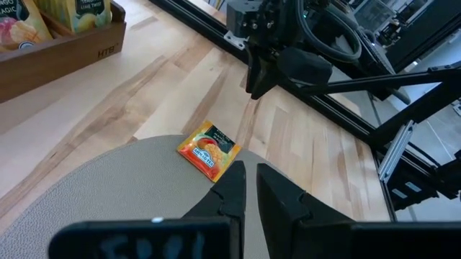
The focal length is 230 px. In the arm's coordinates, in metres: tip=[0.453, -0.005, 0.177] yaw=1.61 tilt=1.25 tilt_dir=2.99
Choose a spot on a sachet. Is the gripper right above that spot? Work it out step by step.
Sachet: at (209, 150)
Going straight down, the gripper lands: below the picture
Gap right in the picture ≈ 0.033 m
Gap up in the picture ≈ 0.150 m
Picture right, in the arm's axes = (cos(yaw), sin(yaw)) = (cos(1.61), sin(1.61)) = (-0.039, 0.999)
Picture up, in the arm's axes = (-sin(yaw), cos(yaw)) = (-0.999, -0.039)
Move = gap right × picture right + gap up × picture up = 0.033 × (-0.039, 0.999) + 0.150 × (-0.999, -0.039) = (-0.151, 0.027) m
Goal = tip + move = (0.453, -0.005) + (-0.151, 0.027) = (0.302, 0.022) m
Distance to move = √((-0.151)² + 0.027²) = 0.153 m
Lined up (within 0.02 m)? 0.153 ≥ 0.02, so no
